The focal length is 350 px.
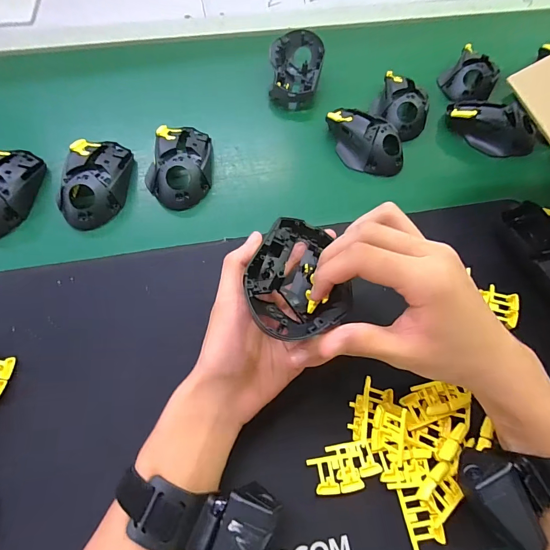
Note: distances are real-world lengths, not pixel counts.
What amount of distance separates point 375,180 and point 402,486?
1.058 ft

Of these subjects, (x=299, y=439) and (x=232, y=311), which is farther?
(x=299, y=439)

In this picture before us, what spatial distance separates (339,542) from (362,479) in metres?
0.047

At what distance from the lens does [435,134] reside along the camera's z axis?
1.547 feet

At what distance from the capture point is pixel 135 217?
1.291 ft

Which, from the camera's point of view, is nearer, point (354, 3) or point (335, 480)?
point (335, 480)

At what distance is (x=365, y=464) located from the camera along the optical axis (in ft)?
0.905

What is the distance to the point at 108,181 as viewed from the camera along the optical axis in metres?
0.375

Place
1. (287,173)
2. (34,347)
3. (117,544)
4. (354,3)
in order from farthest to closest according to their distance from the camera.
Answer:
(354,3) → (287,173) → (34,347) → (117,544)

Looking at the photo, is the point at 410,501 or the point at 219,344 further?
the point at 410,501

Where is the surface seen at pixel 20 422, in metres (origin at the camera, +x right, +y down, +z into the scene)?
(-0.210, 0.122, 0.287)

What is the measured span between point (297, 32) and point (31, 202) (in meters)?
0.414

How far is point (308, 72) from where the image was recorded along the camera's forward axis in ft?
1.630

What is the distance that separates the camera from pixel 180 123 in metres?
0.519

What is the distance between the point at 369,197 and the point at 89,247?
324 millimetres

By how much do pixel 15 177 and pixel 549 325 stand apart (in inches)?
22.84

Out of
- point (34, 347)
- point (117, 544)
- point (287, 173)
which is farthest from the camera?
point (287, 173)

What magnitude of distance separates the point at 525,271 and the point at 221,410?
1.078 ft

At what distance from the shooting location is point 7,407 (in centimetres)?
28.8

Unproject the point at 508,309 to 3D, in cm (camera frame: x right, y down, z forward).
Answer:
(22.8, 3.3, 33.8)

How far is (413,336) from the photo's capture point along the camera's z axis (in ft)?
0.707

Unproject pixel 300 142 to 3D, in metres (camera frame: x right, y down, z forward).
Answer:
(0.033, -0.173, 0.451)

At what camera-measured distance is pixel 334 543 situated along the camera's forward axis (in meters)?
0.261
